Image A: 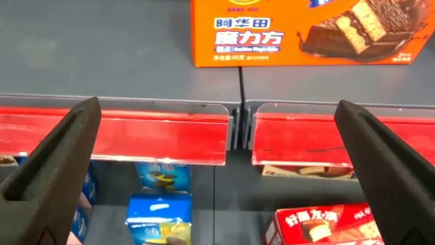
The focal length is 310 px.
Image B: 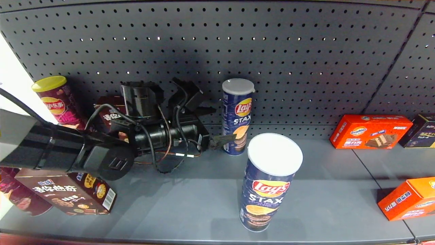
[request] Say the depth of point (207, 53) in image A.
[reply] Roughly 0.251 m
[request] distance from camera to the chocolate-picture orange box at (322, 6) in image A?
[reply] Roughly 0.229 m
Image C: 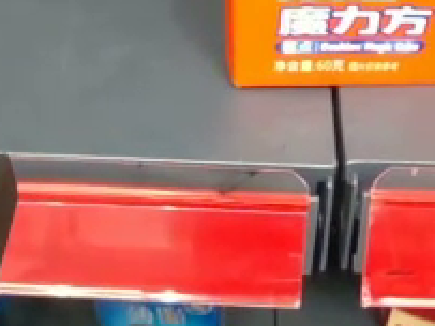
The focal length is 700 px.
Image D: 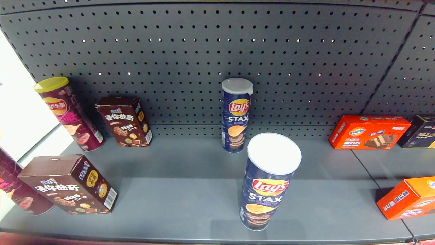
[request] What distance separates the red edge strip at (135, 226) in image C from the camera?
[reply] Roughly 0.238 m
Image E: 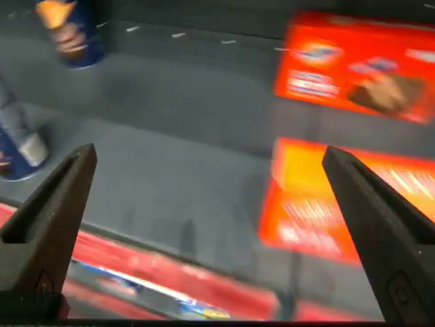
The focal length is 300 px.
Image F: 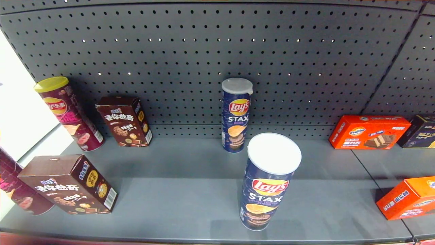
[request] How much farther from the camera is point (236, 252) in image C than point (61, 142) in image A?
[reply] 0.150 m
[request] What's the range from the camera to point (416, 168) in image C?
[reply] Roughly 0.245 m
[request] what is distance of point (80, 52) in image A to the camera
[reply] Roughly 0.261 m
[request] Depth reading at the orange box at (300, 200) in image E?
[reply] Roughly 0.241 m
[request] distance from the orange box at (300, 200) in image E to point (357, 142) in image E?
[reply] Roughly 0.177 m
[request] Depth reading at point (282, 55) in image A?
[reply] Roughly 0.264 m
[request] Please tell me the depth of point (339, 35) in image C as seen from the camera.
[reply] Roughly 0.254 m
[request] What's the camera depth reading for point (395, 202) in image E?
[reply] Roughly 0.095 m
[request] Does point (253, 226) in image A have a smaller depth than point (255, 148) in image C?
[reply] Nope
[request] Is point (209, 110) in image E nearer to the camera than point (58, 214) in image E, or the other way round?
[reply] Point (58, 214) in image E
